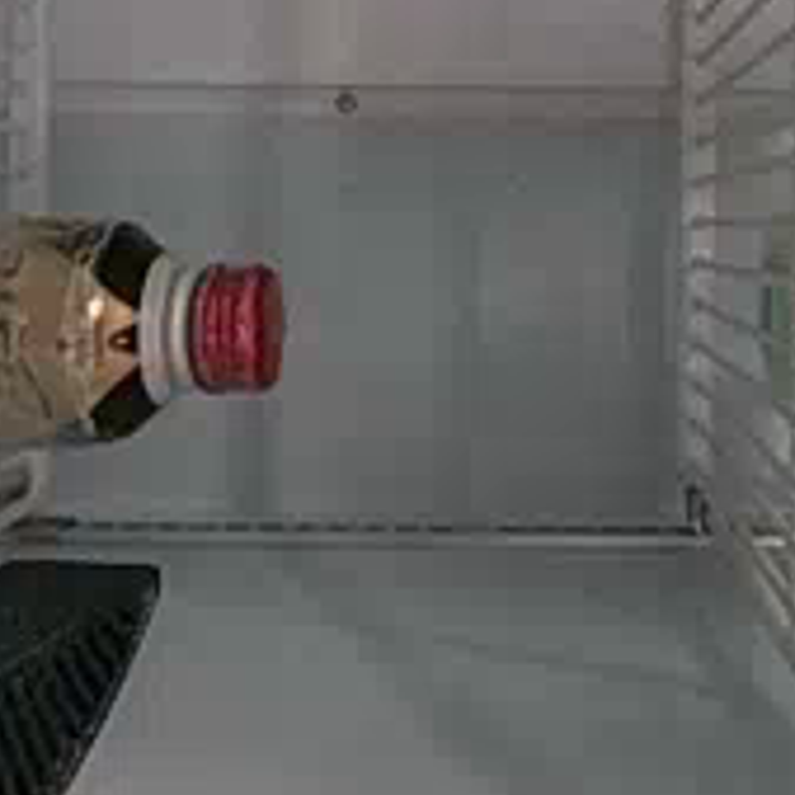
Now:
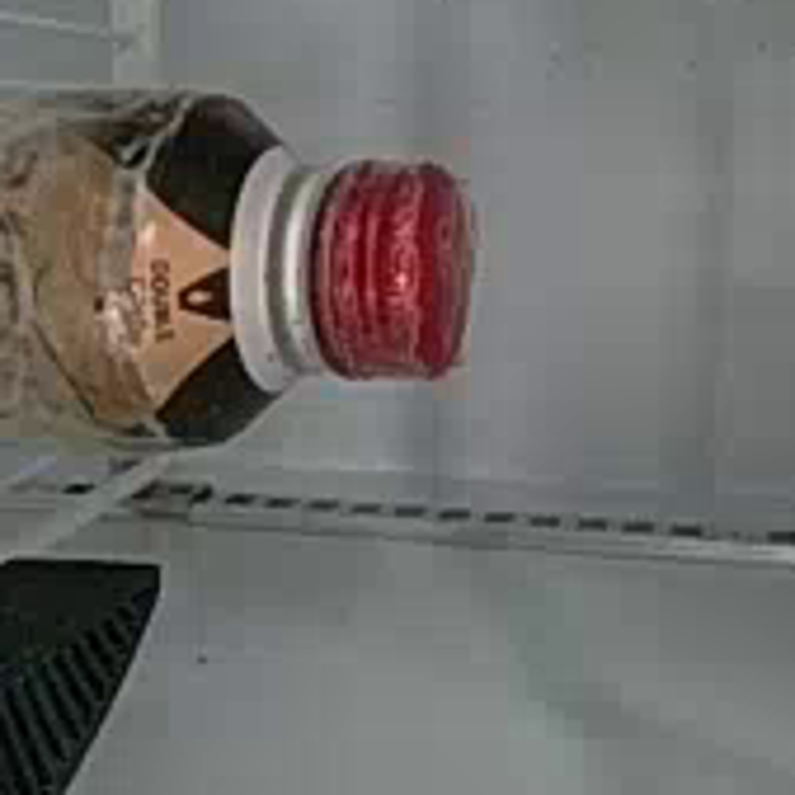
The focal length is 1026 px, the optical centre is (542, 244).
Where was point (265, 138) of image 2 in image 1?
[156, 248]
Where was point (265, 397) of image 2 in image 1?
[154, 408]
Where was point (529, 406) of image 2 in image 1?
[328, 449]
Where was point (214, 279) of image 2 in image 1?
[130, 330]
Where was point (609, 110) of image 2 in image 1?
[388, 229]
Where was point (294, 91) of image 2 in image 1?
[161, 209]
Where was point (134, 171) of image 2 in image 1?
[83, 267]
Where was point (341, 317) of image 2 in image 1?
[206, 355]
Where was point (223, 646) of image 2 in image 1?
hidden
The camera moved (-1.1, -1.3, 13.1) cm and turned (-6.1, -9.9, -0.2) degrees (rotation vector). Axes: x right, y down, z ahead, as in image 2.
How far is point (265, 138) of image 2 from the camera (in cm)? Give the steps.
In image 1: (156, 248)
Lens distortion: small
With the camera's turn undone = (156, 248) rotated by (6.1, 9.9, 0.2) degrees = (347, 140)
Parallax in x = 347 - 265 = 82 px
Pixels from centre = 347 - 542 = -195 px
Depth = (focal length · move right - pixels from centre · move ahead) / parallax = (1026 · (-1.1) - (-195) · 13.1) / 82 = (-1128.6 - (-2554.5)) / 82 = 1425.9 / 82 = 17.4 cm
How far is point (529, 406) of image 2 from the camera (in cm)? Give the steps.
In image 1: (328, 449)
Lens distortion: small
With the camera's turn undone = (328, 449) rotated by (6.1, 9.9, 0.2) degrees = (510, 334)
Parallax in y = 334 - 406 = -72 px
Pixels from centre = 334 - 244 = 90 px
Depth = (focal length · move down - pixels from centre · move ahead) / parallax = (1026 · (-1.3) - 90 · 13.1) / (-72) = (-1333.8 - 1179) / (-72) = -2512.8 / (-72) = 34.9 cm
